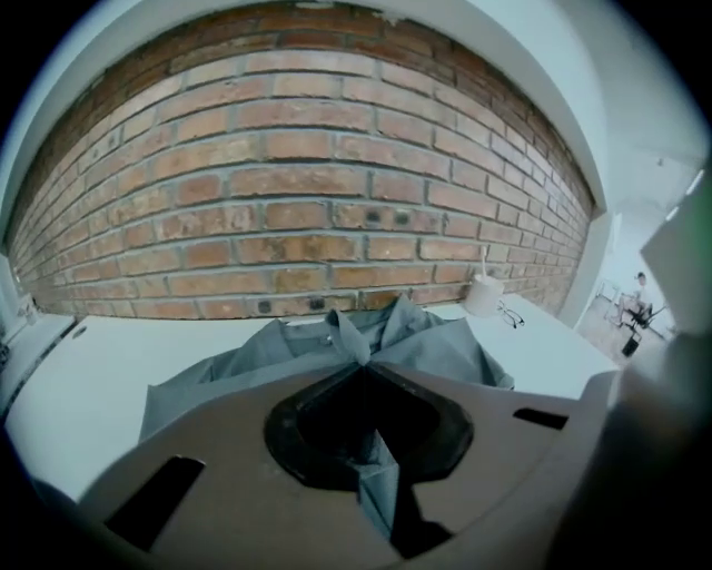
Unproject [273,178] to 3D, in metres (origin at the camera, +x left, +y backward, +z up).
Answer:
(0.143, -0.231, 0.174)

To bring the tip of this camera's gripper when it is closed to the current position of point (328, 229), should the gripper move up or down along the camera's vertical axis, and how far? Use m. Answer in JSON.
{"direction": "up", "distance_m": 0.151}

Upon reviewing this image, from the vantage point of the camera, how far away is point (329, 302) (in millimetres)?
351

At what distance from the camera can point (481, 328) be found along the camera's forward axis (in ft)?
1.118

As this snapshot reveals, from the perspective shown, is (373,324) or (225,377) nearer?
(225,377)

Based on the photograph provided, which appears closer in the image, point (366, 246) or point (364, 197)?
point (364, 197)

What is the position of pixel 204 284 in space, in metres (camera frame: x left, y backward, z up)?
(0.315, -0.266, -0.001)

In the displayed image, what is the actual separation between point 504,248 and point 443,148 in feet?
1.180

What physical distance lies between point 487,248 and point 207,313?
72.3cm

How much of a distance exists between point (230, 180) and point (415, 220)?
13.77 inches

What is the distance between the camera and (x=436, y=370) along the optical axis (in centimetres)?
20.7

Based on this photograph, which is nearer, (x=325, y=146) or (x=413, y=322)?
(x=325, y=146)

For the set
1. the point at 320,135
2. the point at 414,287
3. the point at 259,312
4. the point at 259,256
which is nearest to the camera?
the point at 320,135

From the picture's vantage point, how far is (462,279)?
42.0 cm

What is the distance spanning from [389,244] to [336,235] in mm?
108

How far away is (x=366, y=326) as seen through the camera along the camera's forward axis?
1.063 ft

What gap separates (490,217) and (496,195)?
6.4 cm

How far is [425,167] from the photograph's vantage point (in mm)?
278

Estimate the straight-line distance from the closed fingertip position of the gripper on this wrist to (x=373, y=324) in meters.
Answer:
0.215

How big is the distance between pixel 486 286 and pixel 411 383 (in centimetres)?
40.7

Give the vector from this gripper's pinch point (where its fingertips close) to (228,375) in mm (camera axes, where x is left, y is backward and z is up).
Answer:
(183, -63, -70)

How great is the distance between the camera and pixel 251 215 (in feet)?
0.808

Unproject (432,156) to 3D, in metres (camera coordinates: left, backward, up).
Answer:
(-0.143, -0.270, 0.254)

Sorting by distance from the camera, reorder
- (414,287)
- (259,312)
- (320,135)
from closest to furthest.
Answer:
(320,135) < (259,312) < (414,287)

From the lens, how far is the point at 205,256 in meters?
0.248

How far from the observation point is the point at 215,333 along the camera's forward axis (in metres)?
0.268

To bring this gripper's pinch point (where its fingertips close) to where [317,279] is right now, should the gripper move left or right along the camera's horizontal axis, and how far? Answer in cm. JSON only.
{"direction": "left", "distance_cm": 9.2}
